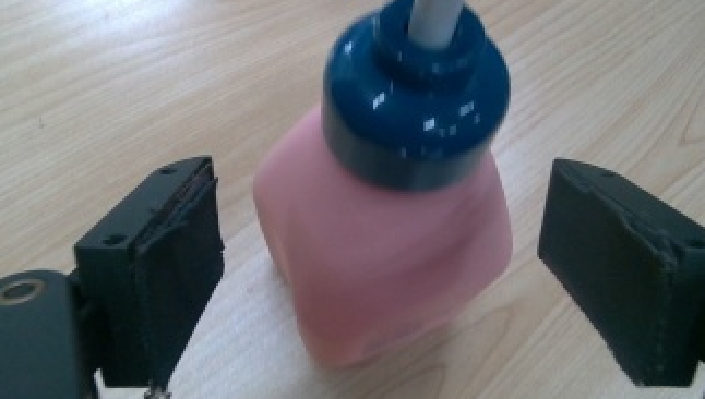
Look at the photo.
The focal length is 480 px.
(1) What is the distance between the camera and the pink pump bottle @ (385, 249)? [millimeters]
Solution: Looks like 125 millimeters.
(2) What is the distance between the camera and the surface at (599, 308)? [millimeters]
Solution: Looks like 90 millimeters.
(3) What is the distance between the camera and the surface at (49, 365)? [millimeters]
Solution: Looks like 57 millimeters.
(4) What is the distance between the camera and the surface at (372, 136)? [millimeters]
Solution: Looks like 103 millimeters.
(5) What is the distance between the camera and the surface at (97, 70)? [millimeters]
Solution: Looks like 251 millimeters.
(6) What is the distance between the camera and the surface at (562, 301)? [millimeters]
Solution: Looks like 207 millimeters.
